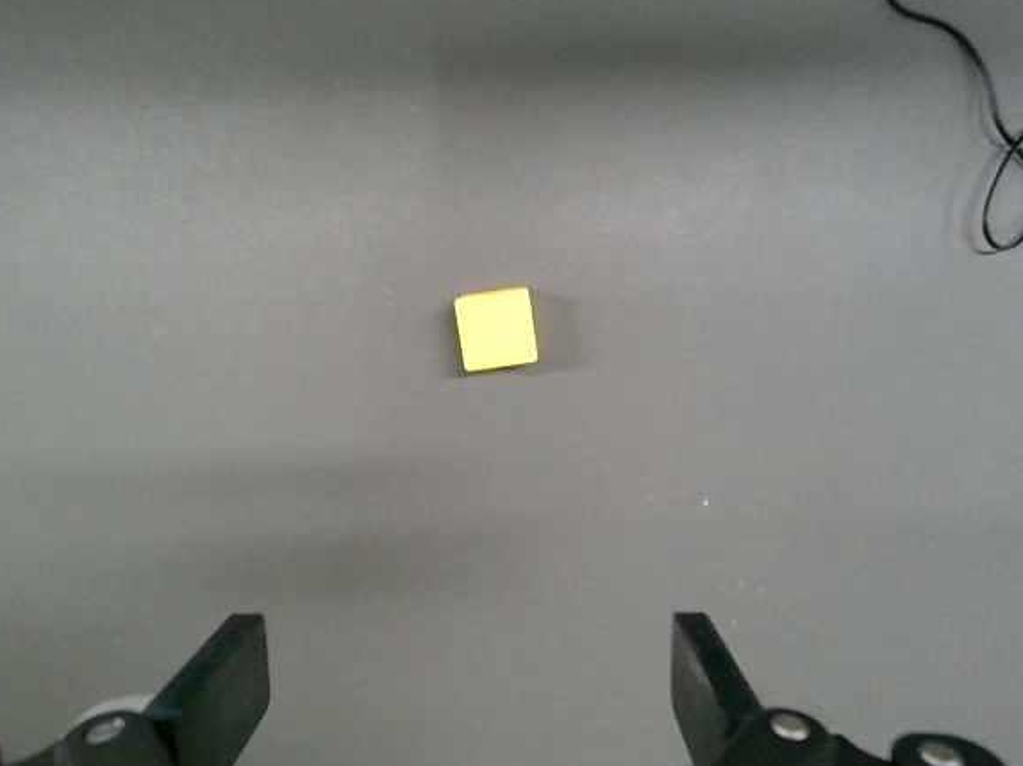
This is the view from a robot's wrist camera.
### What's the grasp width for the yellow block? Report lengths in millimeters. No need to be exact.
51

